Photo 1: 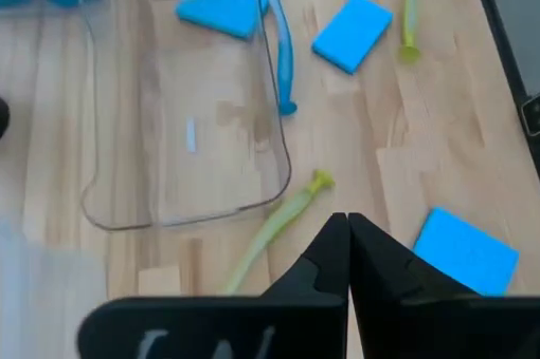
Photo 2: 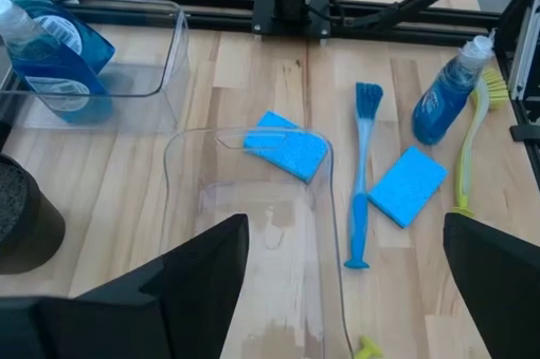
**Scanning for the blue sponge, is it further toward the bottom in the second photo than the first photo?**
yes

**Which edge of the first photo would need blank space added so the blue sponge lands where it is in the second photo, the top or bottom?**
top

